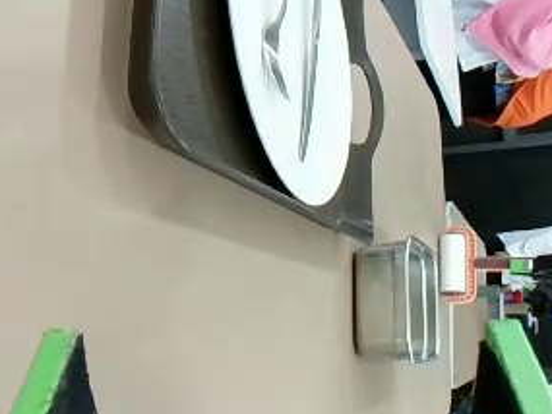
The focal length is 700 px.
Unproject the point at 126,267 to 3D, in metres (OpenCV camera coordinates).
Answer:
(-0.069, 0.029, 0.321)

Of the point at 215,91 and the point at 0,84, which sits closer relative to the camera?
the point at 0,84

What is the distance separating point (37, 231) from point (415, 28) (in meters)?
1.227

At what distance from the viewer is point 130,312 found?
1.054 ft

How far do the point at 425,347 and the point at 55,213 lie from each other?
0.576 metres

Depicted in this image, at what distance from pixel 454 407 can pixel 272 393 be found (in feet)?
6.044

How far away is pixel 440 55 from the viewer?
5.100ft

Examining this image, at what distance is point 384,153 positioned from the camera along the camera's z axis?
84.0 cm

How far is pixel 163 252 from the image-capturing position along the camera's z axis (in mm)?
353

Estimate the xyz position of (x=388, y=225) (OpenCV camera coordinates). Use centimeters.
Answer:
(13.3, 2.3, 82.8)

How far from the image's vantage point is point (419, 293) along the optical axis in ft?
2.491

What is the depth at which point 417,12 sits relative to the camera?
4.509ft

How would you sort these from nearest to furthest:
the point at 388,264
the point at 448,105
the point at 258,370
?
the point at 258,370
the point at 388,264
the point at 448,105

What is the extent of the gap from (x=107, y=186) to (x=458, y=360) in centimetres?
200.0

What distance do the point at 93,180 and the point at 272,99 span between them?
0.626ft

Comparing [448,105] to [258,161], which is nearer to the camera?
[258,161]

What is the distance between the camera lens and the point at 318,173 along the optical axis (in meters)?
0.535

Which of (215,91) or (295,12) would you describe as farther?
(295,12)

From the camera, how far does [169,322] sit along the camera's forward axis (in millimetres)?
354

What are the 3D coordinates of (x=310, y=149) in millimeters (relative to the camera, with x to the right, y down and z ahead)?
(27, -43, 536)

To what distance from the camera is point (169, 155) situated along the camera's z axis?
364 millimetres

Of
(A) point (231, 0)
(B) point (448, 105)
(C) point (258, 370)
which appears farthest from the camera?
(B) point (448, 105)

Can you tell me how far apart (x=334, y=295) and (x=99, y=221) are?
34.4 centimetres
